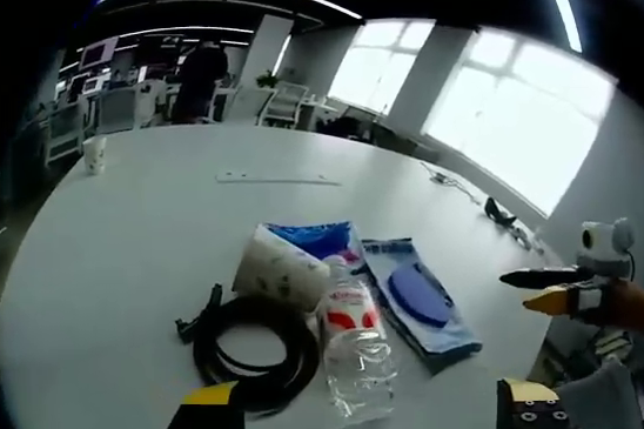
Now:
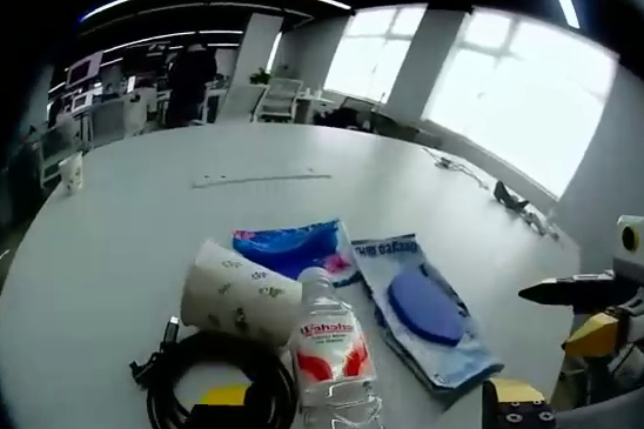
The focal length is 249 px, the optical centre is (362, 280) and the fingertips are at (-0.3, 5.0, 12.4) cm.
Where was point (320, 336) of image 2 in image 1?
[345, 300]
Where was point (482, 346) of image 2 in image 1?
[464, 329]
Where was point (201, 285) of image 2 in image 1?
[259, 253]
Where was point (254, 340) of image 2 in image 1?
[290, 303]
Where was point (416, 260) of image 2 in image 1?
[411, 260]
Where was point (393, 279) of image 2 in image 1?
[392, 272]
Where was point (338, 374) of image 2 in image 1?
[359, 327]
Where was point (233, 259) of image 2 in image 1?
[281, 239]
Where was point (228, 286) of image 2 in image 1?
[279, 257]
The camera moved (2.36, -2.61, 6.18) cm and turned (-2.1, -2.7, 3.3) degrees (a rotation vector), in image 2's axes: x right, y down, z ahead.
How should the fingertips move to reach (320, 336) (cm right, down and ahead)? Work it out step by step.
Same point in image 1: (345, 300)
Lens distortion: small
Corrected for the turn = (345, 300) rotated by (2.1, 2.7, -3.3) degrees = (358, 291)
Shift in y = 291 - 336 = -45 px
Pixels from centre = 291 - 280 = 11 px
Depth = (focal length · move down - pixels from centre · move ahead) / shift = (249 · (-2.61) - 11 · 6.18) / (-45) = (-649.89 - 67.98) / (-45) = -717.87 / (-45) = 16.0 cm
Right of the camera = (x - centre x) · depth / focal length = (320 - 362) · 16.0 / 249 = -2.7 cm
Down from the camera = (y - centre y) · depth / focal length = (336 - 280) · 16.0 / 249 = 3.6 cm
Offset = (right, down, depth) - fingertips = (-2.7, 3.6, 16.0) - (-0.3, 5.0, 12.4) = (-2.4, -1.4, 3.6) cm
Between the fingers? no
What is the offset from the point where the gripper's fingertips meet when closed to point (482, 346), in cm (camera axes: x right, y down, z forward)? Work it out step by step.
Same point in image 1: (464, 329)
Lens distortion: too large to triangulate
Estimated depth ≈ 25.7 cm
Right of the camera ≈ 13.8 cm
Down from the camera ≈ 7.6 cm
Offset = (right, down, depth) - fingertips = (13.8, 7.6, 25.7) - (-0.3, 5.0, 12.4) = (14.1, 2.6, 13.3) cm
Between the fingers? no
